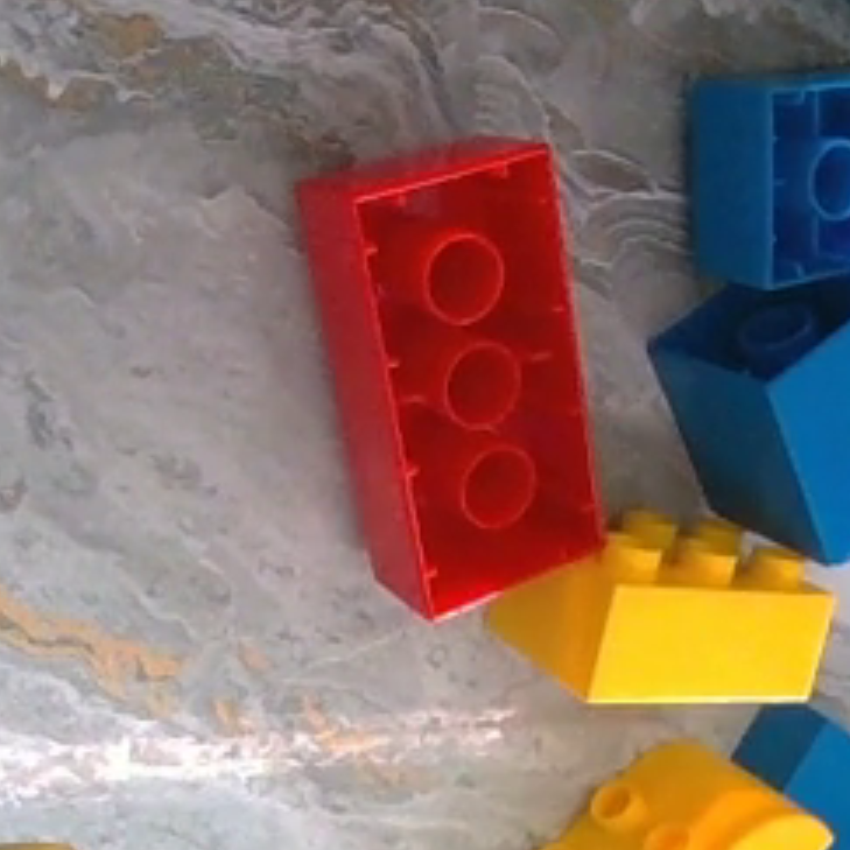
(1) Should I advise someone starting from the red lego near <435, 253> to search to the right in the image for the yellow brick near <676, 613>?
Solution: yes
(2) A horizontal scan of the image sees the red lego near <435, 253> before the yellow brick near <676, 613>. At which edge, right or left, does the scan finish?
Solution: right
